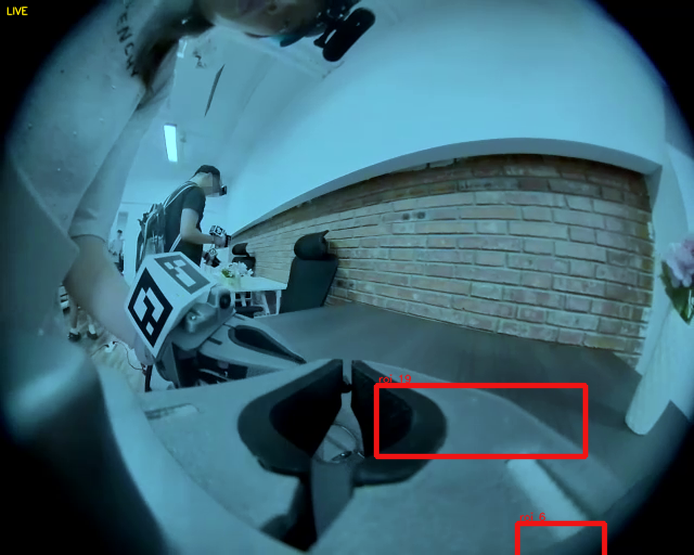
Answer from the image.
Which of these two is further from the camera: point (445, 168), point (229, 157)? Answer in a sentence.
In this photo, of point (445, 168) and point (229, 157), the more distant one is point (229, 157).
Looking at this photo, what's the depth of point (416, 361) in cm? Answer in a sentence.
Point (416, 361) is at a depth of 33.7 cm.
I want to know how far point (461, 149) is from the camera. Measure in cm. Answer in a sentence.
From the viewpoint of this photo, point (461, 149) is 45.2 cm away.
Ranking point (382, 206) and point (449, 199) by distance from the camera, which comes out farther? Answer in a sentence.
When point (382, 206) and point (449, 199) are compared by camera distance, the farther is point (382, 206).
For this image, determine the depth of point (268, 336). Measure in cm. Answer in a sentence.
In camera coordinates, point (268, 336) has a depth of 18.3 cm.
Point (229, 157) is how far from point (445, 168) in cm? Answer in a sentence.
The distance of point (445, 168) from point (229, 157) is about 366.6 cm.
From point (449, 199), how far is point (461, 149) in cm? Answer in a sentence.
The estimated distance from point (461, 149) to point (449, 199) is 21.2 cm.
